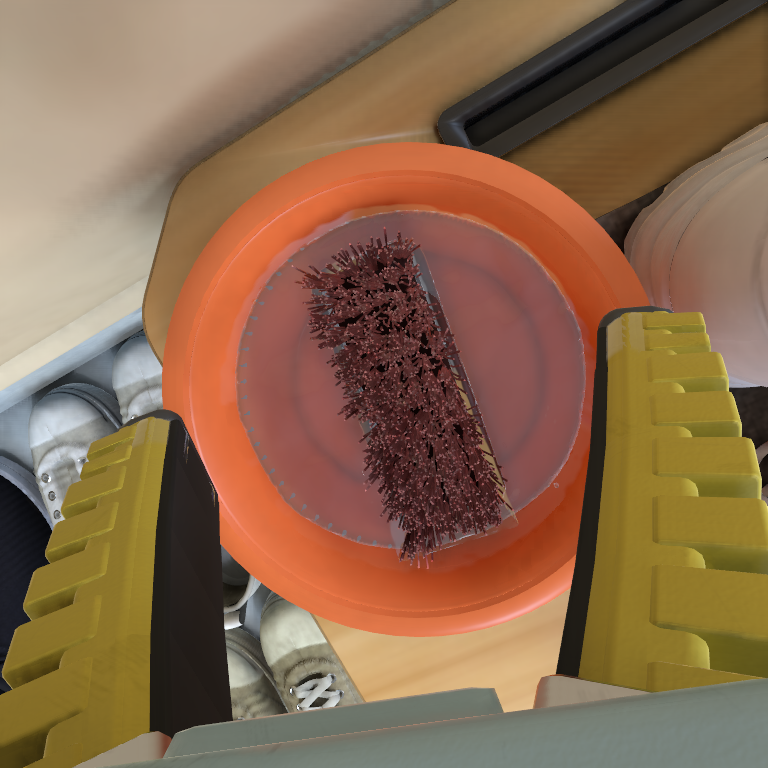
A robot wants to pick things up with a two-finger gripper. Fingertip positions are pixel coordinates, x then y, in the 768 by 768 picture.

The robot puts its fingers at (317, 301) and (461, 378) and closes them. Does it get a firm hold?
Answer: No

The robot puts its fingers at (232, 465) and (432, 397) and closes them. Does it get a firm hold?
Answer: No

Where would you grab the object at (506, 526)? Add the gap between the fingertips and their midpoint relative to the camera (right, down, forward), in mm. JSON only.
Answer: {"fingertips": [[319, 428], [499, 364]], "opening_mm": 70, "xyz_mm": [9, 5, 225]}

